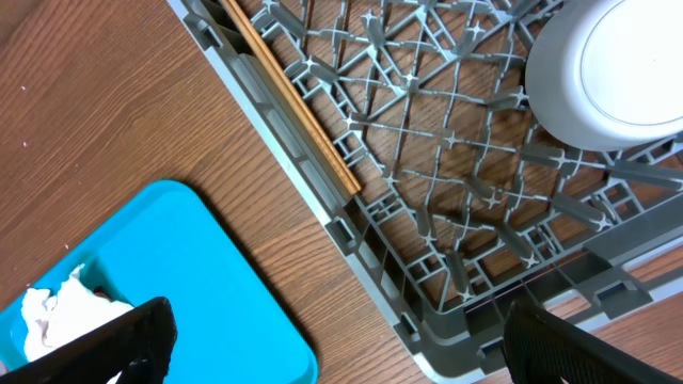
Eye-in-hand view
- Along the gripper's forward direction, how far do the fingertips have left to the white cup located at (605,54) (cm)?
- 15.3 cm ahead.
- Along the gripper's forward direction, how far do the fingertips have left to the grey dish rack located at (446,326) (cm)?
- 17.0 cm ahead.
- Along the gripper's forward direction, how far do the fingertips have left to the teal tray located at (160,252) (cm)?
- 27.7 cm ahead.
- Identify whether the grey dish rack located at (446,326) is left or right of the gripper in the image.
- Looks like right.
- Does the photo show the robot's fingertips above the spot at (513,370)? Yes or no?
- Yes.
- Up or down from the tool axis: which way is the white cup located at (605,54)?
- It's up.
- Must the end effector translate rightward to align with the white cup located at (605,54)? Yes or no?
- Yes.
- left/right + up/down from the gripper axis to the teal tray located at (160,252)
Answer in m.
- Go 0.219 m left and 0.171 m down.
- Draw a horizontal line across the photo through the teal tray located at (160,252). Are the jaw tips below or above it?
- In the photo, the jaw tips are below the teal tray located at (160,252).
